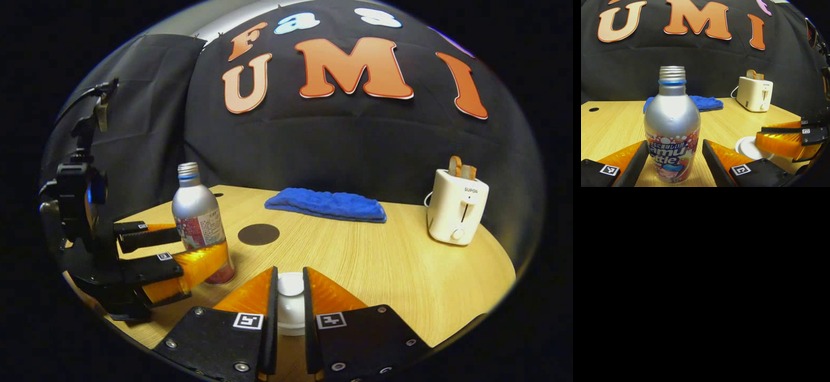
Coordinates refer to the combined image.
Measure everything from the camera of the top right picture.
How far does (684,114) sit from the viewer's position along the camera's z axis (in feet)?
0.320

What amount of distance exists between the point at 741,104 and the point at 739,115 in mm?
146

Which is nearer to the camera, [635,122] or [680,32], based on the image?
[635,122]

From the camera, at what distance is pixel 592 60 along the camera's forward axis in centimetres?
31.3

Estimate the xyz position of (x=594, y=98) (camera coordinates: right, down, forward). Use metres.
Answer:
(-0.607, 0.027, 0.382)

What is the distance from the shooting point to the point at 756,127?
1.126ft

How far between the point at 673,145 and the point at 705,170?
13.7 centimetres

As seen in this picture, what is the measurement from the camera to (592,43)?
0.286 meters

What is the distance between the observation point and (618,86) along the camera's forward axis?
1.388 feet

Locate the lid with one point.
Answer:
(747, 145)

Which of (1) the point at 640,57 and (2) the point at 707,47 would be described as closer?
(1) the point at 640,57

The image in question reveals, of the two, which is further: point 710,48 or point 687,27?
point 710,48

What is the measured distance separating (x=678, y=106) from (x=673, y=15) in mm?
553

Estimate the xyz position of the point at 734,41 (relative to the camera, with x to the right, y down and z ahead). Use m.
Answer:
(0.187, -0.321, 0.544)

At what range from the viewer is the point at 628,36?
14.08 inches

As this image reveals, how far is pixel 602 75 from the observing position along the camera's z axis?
365 mm

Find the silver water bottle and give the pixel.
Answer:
(672,125)

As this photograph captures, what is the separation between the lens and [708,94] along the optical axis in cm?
62.5

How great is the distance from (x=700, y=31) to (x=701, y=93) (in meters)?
0.370
